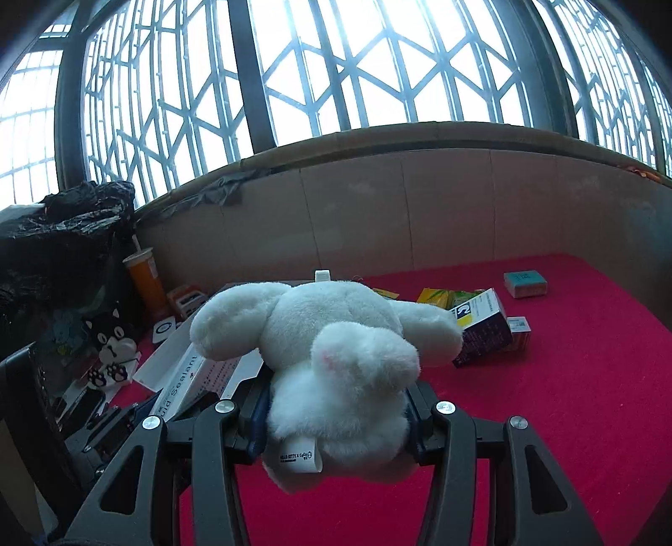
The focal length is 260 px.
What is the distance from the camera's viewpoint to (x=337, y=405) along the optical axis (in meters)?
0.070

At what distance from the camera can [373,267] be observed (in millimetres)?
549

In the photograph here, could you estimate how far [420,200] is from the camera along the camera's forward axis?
473 millimetres

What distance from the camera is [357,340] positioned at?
75 mm

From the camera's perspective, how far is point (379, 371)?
2.65 inches

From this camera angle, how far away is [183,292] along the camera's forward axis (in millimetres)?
543

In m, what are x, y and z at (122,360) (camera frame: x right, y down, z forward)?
(-0.423, 0.142, 0.378)

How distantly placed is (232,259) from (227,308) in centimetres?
52.8

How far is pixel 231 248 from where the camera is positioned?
568 mm

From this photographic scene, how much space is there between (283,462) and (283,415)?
16 millimetres

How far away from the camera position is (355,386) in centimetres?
6.8

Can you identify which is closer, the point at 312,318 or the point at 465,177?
the point at 312,318

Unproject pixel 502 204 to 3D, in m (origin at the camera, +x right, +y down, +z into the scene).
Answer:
(0.365, -0.184, 0.445)

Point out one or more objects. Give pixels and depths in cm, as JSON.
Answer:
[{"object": "teal box", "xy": [525, 284], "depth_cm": 34.7}, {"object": "white plush toy", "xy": [332, 357], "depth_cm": 7.3}, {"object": "Liquid Sealant box", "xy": [185, 382], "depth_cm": 15.9}]

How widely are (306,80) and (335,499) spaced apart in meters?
0.862

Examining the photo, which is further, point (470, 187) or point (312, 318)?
point (470, 187)

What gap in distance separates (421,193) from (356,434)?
1.618 ft

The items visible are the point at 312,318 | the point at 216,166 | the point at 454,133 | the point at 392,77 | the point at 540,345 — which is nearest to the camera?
the point at 312,318
